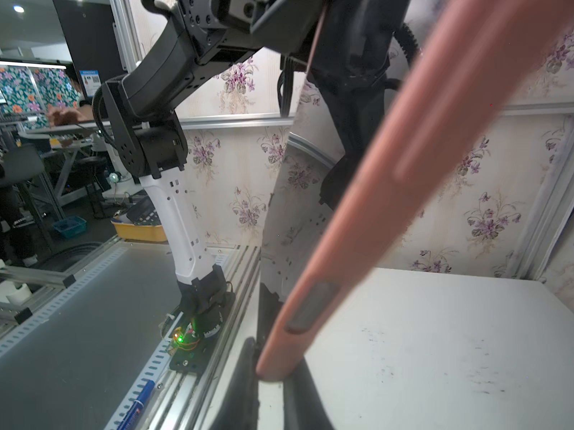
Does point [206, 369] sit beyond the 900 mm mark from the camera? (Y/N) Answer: N
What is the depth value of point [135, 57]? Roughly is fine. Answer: ~59 cm
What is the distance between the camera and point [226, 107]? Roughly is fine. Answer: ~64 cm
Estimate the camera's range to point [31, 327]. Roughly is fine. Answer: ~53 cm
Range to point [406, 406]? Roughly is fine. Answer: ~41 cm
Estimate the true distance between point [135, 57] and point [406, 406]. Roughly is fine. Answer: ~91 cm
